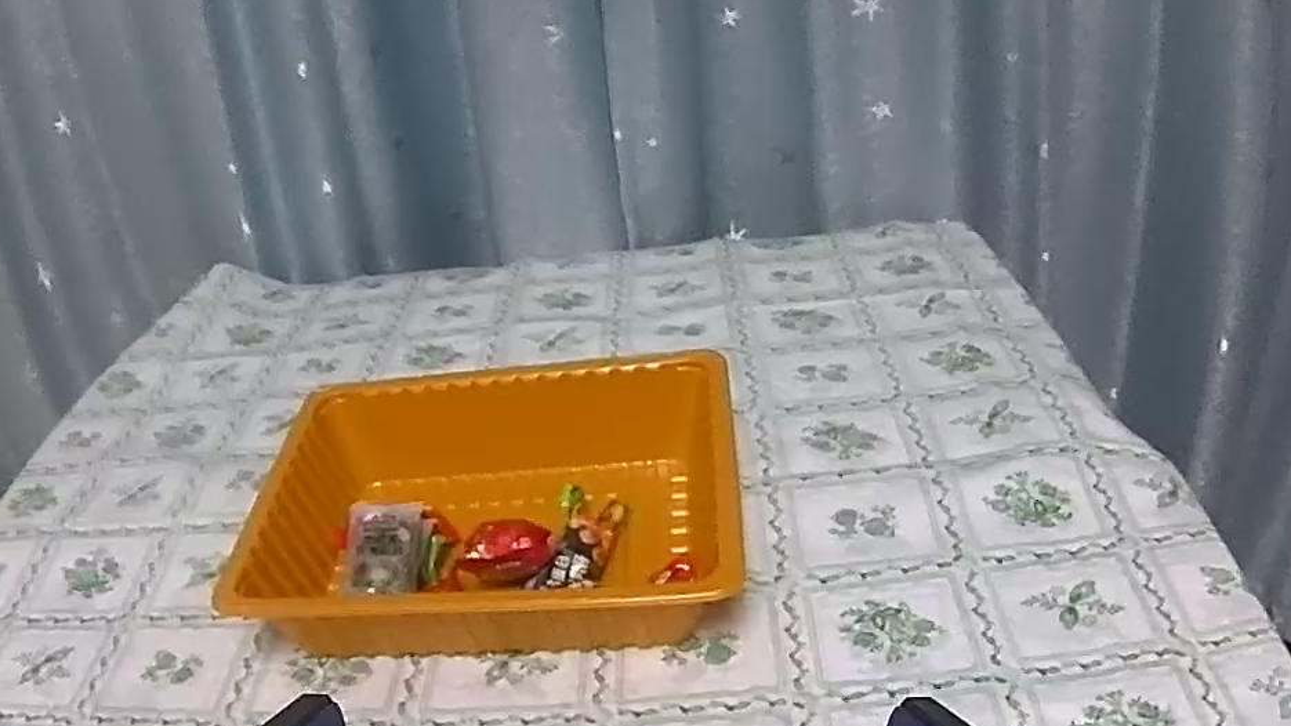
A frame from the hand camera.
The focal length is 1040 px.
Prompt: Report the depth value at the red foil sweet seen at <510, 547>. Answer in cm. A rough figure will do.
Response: 56 cm.

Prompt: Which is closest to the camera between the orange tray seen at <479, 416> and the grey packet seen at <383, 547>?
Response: The grey packet.

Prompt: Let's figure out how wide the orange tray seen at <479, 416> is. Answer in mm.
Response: 277 mm.

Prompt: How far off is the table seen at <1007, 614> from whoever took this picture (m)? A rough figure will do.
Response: 0.52 m.

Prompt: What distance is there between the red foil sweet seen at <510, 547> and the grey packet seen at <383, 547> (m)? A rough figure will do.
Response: 0.07 m.

